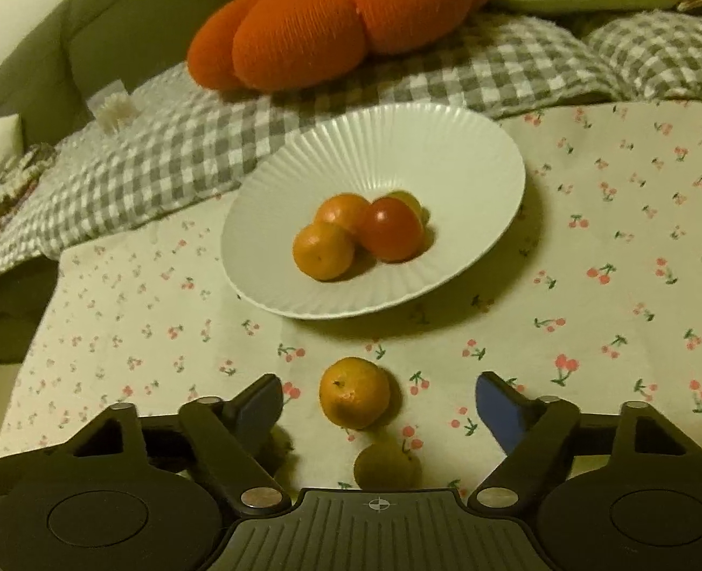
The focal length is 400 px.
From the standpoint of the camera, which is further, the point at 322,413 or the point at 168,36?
the point at 168,36

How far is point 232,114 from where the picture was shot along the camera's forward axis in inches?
15.12

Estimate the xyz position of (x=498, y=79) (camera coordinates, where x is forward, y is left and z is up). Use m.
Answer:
(0.306, -0.127, 0.183)

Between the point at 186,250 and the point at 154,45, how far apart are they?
2.345ft

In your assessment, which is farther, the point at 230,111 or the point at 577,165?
the point at 230,111

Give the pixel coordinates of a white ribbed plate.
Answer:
(380,143)

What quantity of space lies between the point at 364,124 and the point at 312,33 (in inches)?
3.73

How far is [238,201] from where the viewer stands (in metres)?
0.30

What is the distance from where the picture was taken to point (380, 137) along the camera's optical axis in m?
0.32

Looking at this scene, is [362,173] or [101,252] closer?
[362,173]

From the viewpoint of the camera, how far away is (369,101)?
0.34m

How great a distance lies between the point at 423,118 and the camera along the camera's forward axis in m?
0.30

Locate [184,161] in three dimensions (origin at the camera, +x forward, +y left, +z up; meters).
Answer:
(0.389, 0.179, 0.130)

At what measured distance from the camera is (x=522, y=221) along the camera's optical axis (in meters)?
0.25

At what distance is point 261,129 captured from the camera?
36.5 centimetres

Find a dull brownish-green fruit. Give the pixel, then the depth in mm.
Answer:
[388,466], 165 mm

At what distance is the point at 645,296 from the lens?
0.18 metres

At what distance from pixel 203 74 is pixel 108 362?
29.6cm

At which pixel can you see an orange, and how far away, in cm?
[354, 392], 18.7 cm

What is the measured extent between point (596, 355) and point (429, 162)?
0.18 metres
